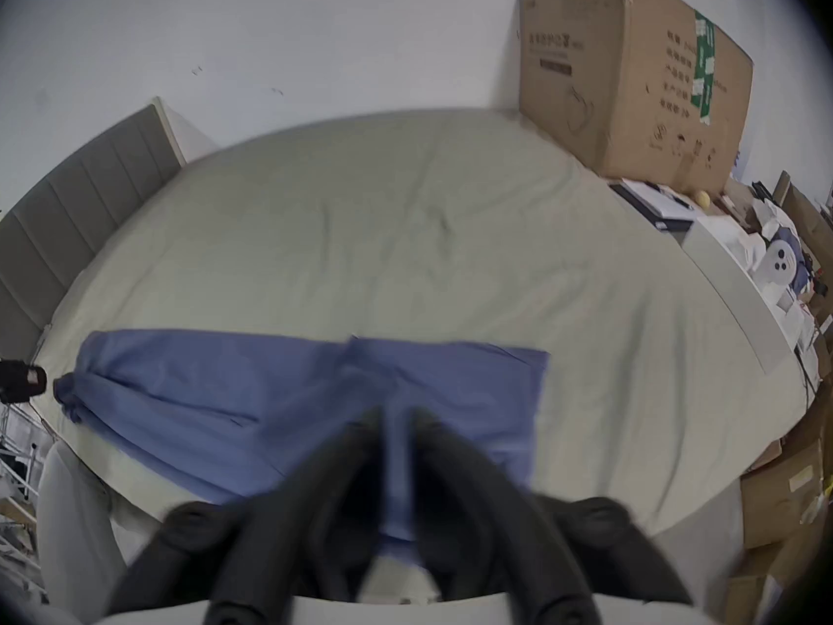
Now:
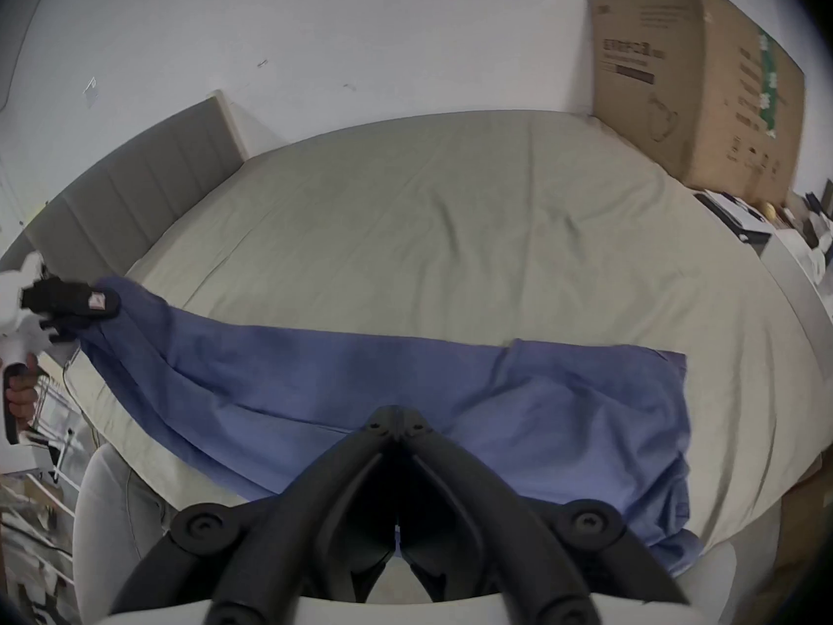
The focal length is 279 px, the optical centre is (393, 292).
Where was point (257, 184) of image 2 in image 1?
[185, 193]
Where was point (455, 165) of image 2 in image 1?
[355, 168]
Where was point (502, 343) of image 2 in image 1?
[345, 339]
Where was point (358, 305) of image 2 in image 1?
[238, 307]
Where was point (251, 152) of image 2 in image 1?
[188, 158]
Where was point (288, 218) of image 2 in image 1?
[202, 228]
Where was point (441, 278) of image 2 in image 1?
[308, 281]
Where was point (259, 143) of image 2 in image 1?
[195, 149]
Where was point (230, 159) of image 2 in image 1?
[167, 166]
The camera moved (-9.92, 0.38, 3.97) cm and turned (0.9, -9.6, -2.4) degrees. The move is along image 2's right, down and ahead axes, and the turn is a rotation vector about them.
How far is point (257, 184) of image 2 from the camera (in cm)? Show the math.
In image 1: (185, 193)
Lens distortion: too large to triangulate
Depth ≈ 72.3 cm
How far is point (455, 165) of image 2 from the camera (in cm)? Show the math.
In image 1: (355, 168)
Lens distortion: too large to triangulate
Depth ≈ 50.7 cm
